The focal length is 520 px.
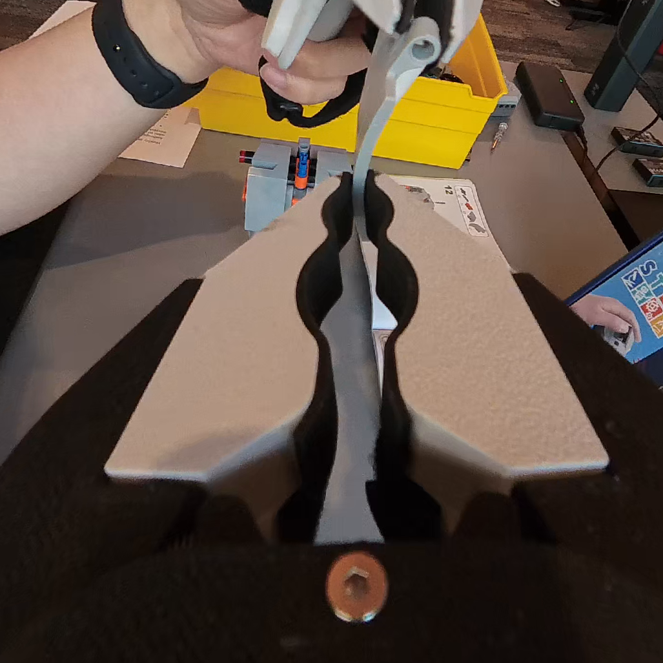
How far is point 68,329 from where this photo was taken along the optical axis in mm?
357

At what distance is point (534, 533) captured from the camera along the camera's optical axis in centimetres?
6.4

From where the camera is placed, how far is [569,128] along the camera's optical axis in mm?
576

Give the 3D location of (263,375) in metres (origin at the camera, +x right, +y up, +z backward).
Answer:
(-0.009, -0.005, -0.081)

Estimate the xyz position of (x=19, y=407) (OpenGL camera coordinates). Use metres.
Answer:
(-0.177, -0.036, -0.327)

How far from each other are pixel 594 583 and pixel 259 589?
1.27 inches

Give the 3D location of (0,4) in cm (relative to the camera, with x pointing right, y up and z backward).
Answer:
(-121.9, 122.2, -179.0)

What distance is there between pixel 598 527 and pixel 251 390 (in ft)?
0.153

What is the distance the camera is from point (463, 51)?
0.535 metres

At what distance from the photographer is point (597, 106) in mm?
620

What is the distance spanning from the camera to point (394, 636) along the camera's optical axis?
5.3 cm

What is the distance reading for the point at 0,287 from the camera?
34.6 cm

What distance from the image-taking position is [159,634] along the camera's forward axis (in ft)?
0.181

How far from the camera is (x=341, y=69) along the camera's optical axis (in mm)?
203
